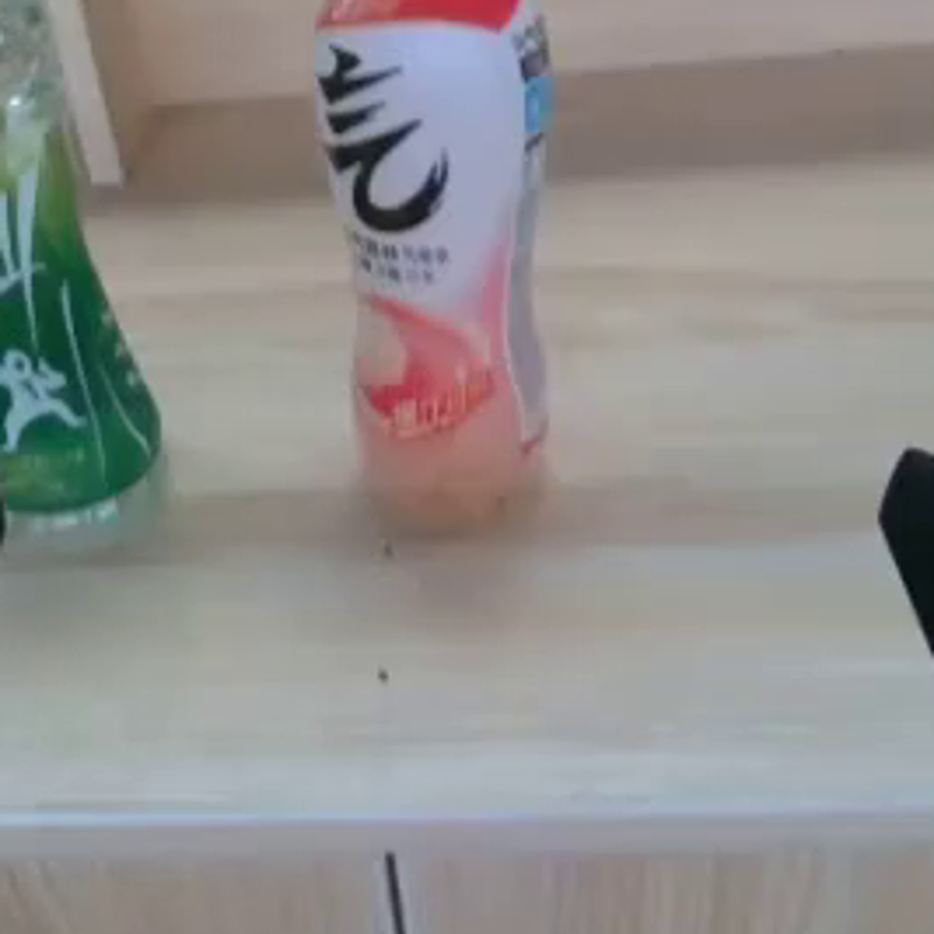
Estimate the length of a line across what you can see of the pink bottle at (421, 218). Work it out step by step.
Real span ≈ 5.4 cm
Edge pixels: (344, 218), (536, 218)
Span in pixels = 536 − 344 = 192 px
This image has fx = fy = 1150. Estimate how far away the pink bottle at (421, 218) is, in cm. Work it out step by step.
Depth = focal length × real span ÷ span in pixels = 1150 × 5.4 ÷ 192 = 32.3 cm
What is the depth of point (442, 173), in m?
0.301
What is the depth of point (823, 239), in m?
0.512
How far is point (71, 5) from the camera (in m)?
0.567
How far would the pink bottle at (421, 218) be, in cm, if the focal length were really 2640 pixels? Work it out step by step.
Depth = focal length × real span ÷ span in pixels = 2640 × 5.4 ÷ 192 = 74.3 cm
